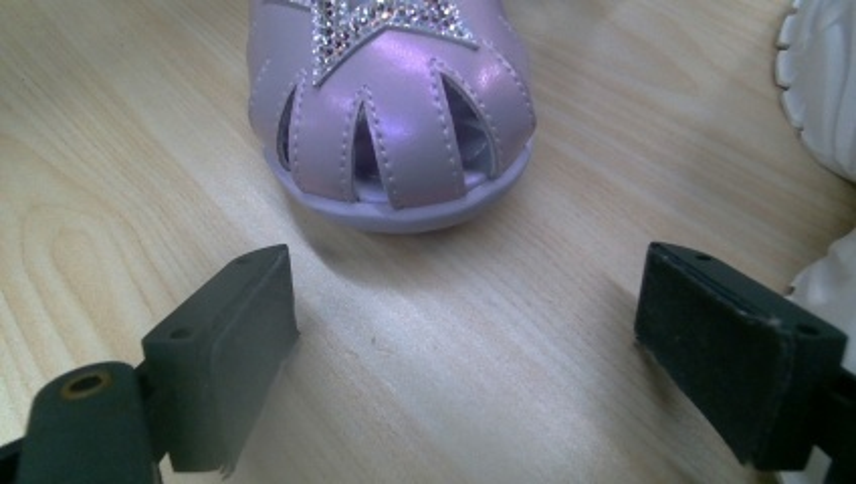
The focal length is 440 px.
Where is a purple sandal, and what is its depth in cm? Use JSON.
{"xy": [394, 115], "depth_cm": 8.7}
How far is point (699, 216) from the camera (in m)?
0.117
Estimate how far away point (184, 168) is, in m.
0.127
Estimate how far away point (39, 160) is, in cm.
13.0
